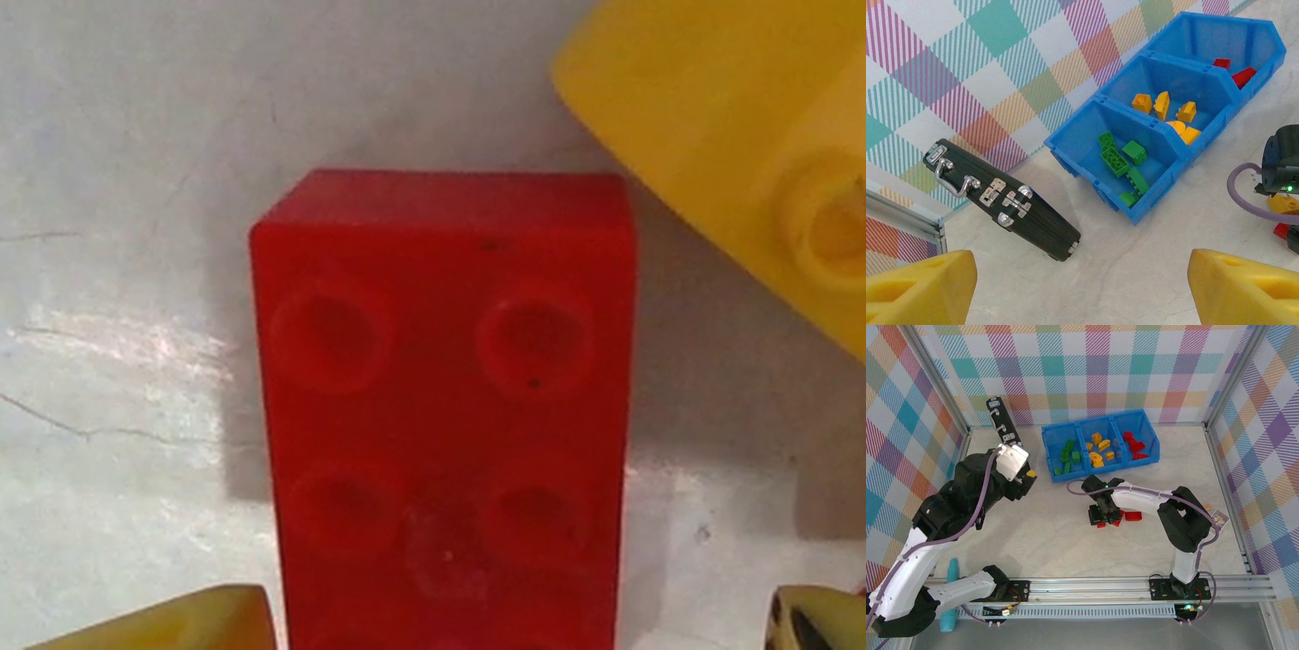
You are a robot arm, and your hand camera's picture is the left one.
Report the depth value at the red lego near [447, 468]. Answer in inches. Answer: Approximately 3.3 inches.
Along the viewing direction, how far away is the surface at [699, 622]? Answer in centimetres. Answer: Close to 10.9 centimetres.
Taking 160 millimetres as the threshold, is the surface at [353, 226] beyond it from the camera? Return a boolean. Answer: false
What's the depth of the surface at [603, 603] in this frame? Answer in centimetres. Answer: 8.8 centimetres or so.
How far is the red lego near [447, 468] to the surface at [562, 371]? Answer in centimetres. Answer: About 1.4 centimetres apart.
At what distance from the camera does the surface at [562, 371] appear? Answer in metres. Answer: I'd say 0.078 metres.
